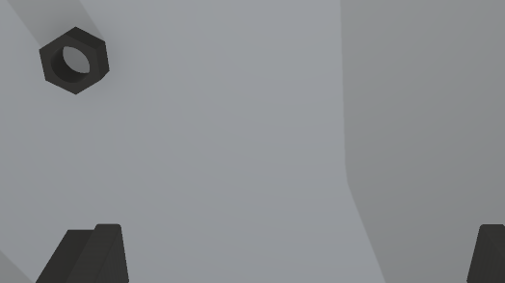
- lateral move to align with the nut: left by 2.7 in
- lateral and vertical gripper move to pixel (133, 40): left by 1.9 in, then up by 1.7 in
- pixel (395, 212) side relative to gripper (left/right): right
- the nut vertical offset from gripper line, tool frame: up by 1.4 in
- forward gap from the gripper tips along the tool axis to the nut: 1.5 in
